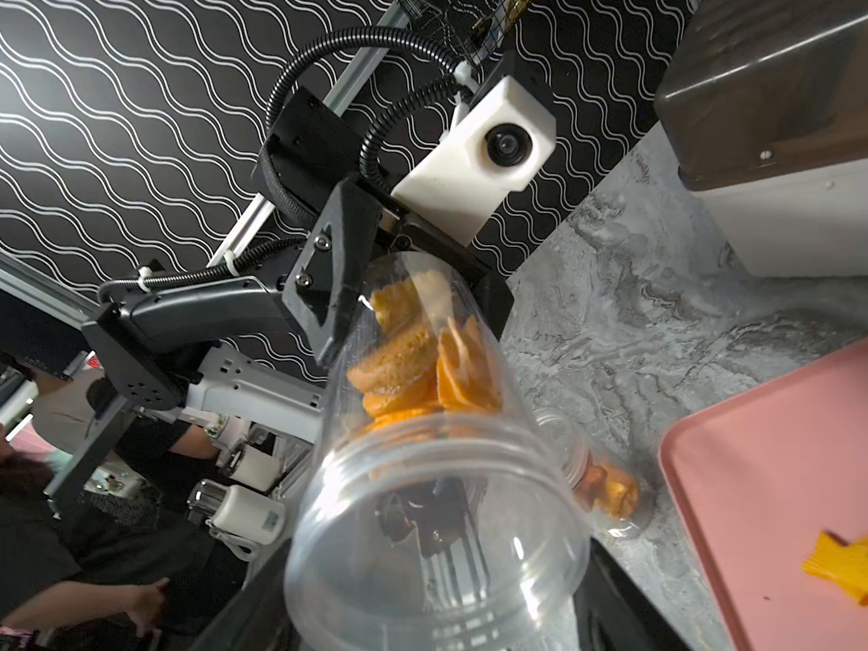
What side-to-side motion aligns the claw with the jar @ 610,486, in mm? No need to be exact. Answer in JSON. Positive means left.
=> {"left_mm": -140}
How much approach distance remains between the fingertips and the jar @ 610,486, in mm? No need to be exact. Answer in JSON.
=> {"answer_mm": 185}
